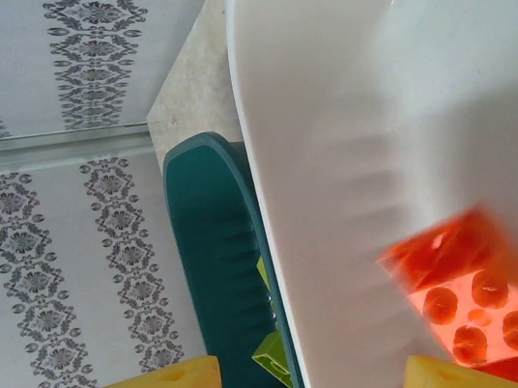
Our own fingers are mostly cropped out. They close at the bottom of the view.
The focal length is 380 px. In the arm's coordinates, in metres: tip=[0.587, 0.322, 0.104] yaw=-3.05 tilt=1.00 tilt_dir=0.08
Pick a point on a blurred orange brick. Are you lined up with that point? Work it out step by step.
Blurred orange brick: pixel (474, 304)
Spot straight below the gripper: (463, 298)
Error right in the image: about 0.003 m
Error up in the image: about -0.002 m
Image right, in the arm's axes = (cos(yaw), sin(yaw)) = (cos(-3.05), sin(-3.05)) = (-0.996, -0.091)
Image up, in the arm's axes = (-sin(yaw), cos(yaw)) = (0.091, -0.996)
Move = error right * image right + error up * image up = 0.003 * (-0.996, -0.091) + (-0.002) * (0.091, -0.996) = (-0.003, 0.002) m
New position = tip + move = (0.587, 0.322) + (-0.003, 0.002) = (0.584, 0.324) m
Length of the move = sqrt((-0.003)^2 + 0.002^2) = 0.004 m
Lined up (within 0.02 m)? 0.004 < 0.02, so yes
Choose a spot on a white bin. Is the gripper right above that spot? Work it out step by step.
White bin: pixel (319, 140)
Spot straight below the gripper: (463, 298)
Error right in the image: about -0.063 m
Error up in the image: about 0.041 m
Image right, in the arm's axes = (cos(yaw), sin(yaw)) = (cos(-3.05), sin(-3.05)) = (-0.996, -0.091)
Image up, in the arm's axes = (-sin(yaw), cos(yaw)) = (0.091, -0.996)
Move = error right * image right + error up * image up = -0.063 * (-0.996, -0.091) + 0.041 * (0.091, -0.996) = (0.066, -0.035) m
New position = tip + move = (0.587, 0.322) + (0.066, -0.035) = (0.653, 0.287) m
Length of the move = sqrt(0.066^2 + (-0.035)^2) = 0.075 m
Lined up (within 0.02 m)? 0.075 >= 0.02, so no
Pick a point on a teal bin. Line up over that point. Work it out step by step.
Teal bin: pixel (213, 246)
Spot straight below the gripper: (463, 298)
Error right in the image: about -0.201 m
Error up in the image: about -0.065 m, ignoring height (the point only appears above the landing spot because of the viewpoint)
Image right, in the arm's axes = (cos(yaw), sin(yaw)) = (cos(-3.05), sin(-3.05)) = (-0.996, -0.091)
Image up, in the arm's axes = (-sin(yaw), cos(yaw)) = (0.091, -0.996)
Move = error right * image right + error up * image up = -0.201 * (-0.996, -0.091) + (-0.065) * (0.091, -0.996) = (0.194, 0.083) m
New position = tip + move = (0.587, 0.322) + (0.194, 0.083) = (0.781, 0.405) m
Length of the move = sqrt(0.194^2 + 0.083^2) = 0.211 m
Lined up already (within 0.02 m)? 0.211 >= 0.02, so no
